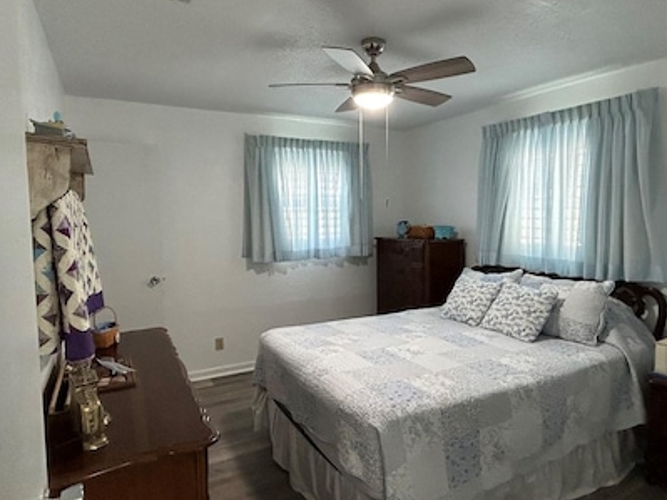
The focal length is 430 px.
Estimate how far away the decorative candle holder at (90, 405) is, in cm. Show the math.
Edge pixels: (76, 361), (99, 449)
Real span ≈ 26.9 cm
Apparent span = sqrt((99 - 76)^2 + (449 - 361)^2) = 91 px
Distance from the camera = focal length * real span / apparent span = 430 * 26.9 / 91 = 127.1 cm
